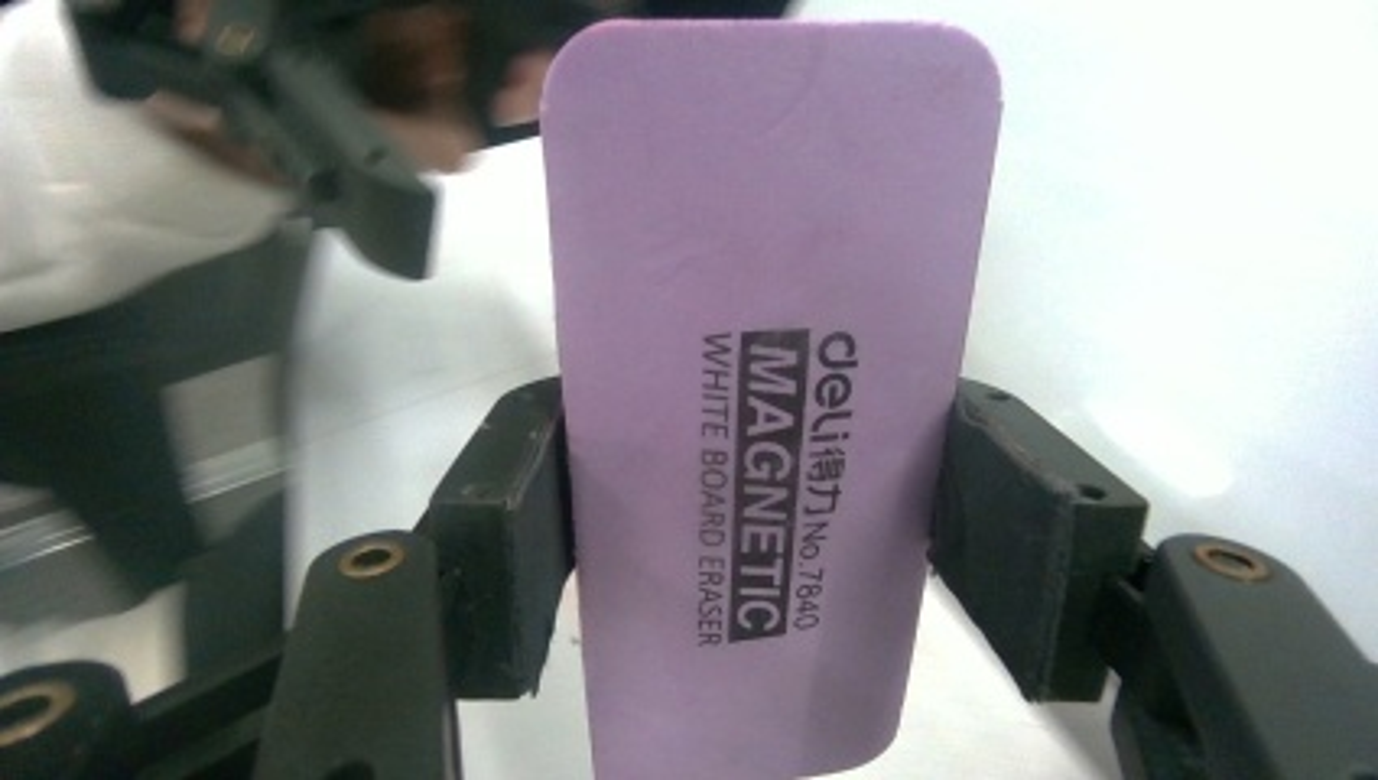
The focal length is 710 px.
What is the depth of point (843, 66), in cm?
7.0
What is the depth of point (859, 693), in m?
0.10
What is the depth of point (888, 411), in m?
0.08
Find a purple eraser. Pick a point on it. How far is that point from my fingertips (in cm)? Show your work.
Where the fingertips would meet: at (743, 430), depth ≈ 11.2 cm
Purple eraser: at (771, 147), depth ≈ 7.1 cm
Forward = object depth - fingertip depth = 7.1 - 11.2 = -4.1 cm
Right of the fingertips ≈ 0.0 cm
Down from the fingertips ≈ -3.1 cm
Distance = √(forward² + right² + down²) = √((-4.1)² + 0.0² + (-3.1)²) = 5.1 cm
